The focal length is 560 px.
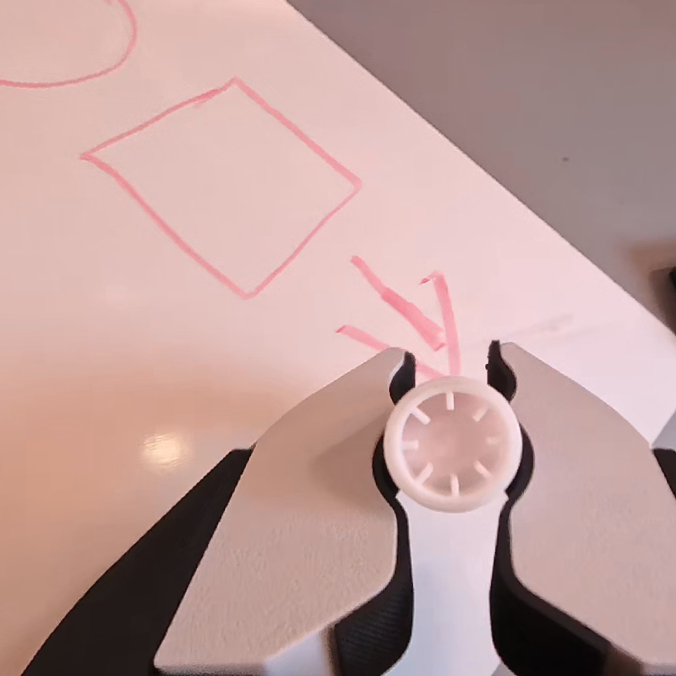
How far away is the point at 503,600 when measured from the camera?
6.8cm

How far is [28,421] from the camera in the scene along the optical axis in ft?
0.611

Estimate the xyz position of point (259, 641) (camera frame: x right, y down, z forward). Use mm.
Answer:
(-8, 35, 65)

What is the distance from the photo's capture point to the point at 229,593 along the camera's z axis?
7.2cm

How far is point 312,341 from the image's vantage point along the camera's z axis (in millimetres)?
200

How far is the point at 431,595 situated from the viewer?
6.46 inches

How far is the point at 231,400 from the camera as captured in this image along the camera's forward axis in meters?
0.190

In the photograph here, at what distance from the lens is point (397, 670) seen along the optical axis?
155 mm

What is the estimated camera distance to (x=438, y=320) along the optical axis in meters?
0.206

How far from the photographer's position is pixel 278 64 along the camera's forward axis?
25.4cm
